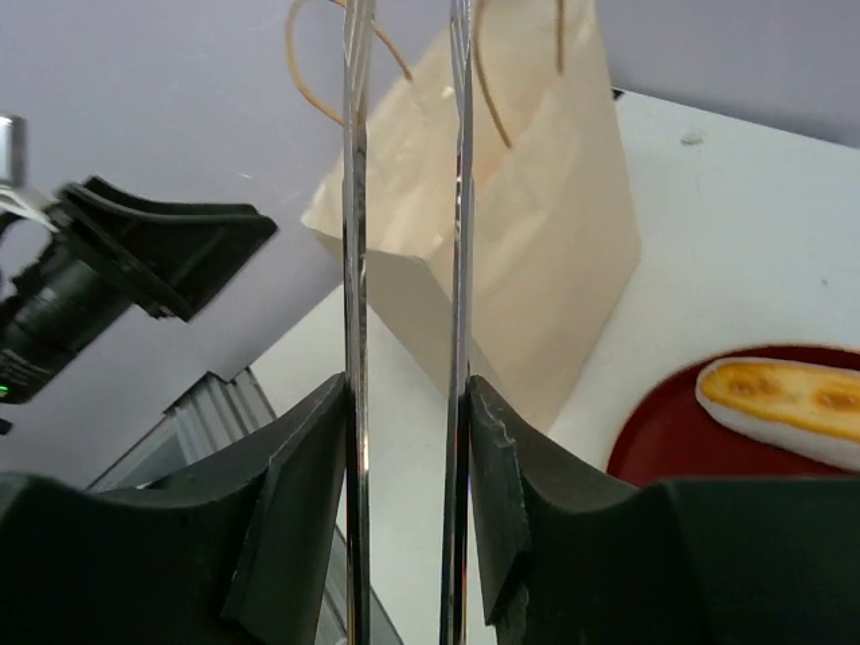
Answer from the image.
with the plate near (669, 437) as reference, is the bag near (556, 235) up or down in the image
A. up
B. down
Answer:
A
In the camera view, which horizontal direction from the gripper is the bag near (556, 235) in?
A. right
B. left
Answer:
A
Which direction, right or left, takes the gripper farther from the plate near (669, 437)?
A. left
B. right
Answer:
A
